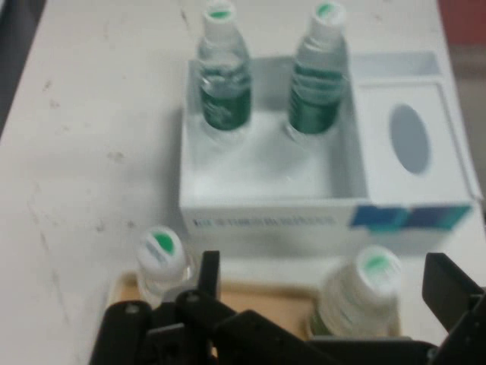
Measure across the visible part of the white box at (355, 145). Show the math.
Real size ≈ 28.7 cm
Opposite edges: (181, 151), (458, 142)
Size in the image = sqrt((458 - 181)^2 + (151 - 142)^2) = 277 px
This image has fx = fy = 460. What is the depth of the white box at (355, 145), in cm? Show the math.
Distance from the camera = focal length * real size / size in the image = 460 * 28.7 / 277 = 47.7 cm
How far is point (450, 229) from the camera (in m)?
0.488
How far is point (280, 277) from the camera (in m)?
0.496
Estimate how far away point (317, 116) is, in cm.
50.2
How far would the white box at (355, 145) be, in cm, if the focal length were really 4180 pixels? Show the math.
Distance from the camera = focal length * real size / size in the image = 4180 * 28.7 / 277 = 433.1 cm
